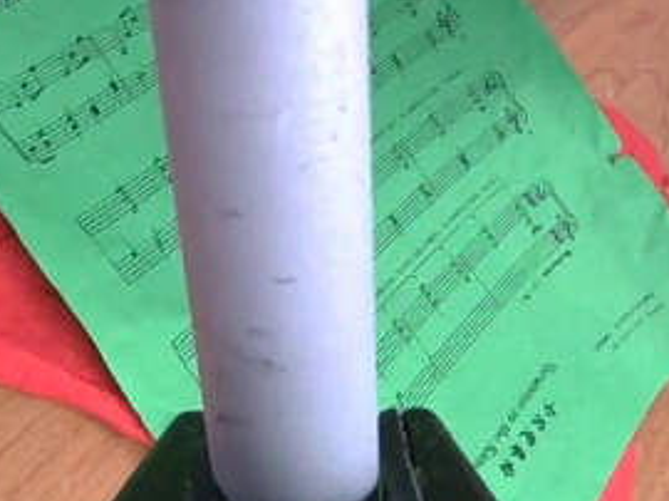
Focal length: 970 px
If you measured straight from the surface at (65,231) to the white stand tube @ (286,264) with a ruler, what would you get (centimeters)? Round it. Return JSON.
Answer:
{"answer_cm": 21}
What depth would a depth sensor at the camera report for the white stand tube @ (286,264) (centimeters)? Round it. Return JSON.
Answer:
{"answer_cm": 6}
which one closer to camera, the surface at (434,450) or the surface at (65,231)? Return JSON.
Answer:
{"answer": "surface at (434,450)"}
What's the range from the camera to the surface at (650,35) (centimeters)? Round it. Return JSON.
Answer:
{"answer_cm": 45}
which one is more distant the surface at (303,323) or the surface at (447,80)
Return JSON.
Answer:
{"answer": "surface at (447,80)"}
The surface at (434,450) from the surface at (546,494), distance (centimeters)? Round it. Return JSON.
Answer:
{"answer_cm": 25}
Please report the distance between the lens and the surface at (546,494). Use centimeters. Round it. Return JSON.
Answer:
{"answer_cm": 32}
